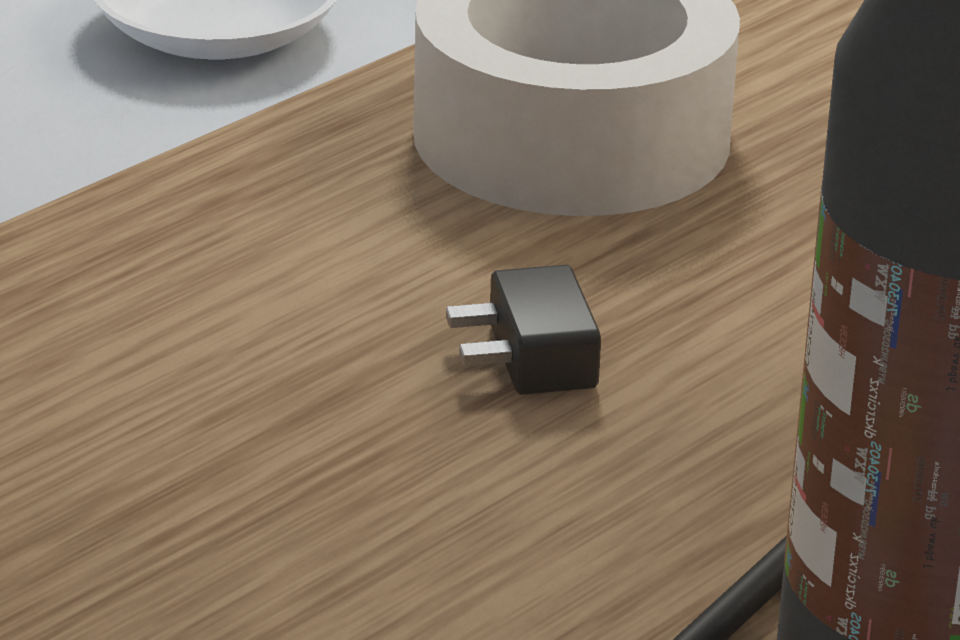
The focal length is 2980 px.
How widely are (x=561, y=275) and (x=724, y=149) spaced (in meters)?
0.126

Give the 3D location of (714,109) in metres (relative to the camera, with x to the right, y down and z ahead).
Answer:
(0.080, -0.071, 1.010)

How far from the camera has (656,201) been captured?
1.009 m

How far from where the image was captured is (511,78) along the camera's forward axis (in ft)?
3.225

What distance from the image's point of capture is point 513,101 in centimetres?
98.6

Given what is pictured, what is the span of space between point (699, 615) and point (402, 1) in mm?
403

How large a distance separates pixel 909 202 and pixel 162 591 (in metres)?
0.255

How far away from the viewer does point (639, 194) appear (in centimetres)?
100.4

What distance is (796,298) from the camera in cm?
96.2

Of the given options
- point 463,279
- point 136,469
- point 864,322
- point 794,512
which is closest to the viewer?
point 864,322

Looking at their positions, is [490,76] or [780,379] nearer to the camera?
[780,379]

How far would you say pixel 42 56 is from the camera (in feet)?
3.593

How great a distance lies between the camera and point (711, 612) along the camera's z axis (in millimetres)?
804

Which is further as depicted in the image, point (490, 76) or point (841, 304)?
point (490, 76)

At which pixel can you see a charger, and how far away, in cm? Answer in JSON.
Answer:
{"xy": [535, 330], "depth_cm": 90.1}

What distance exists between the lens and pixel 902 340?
0.697 meters

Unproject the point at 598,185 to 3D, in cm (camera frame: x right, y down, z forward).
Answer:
(4.0, -4.5, 99.8)

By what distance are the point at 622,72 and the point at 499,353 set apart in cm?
13.0
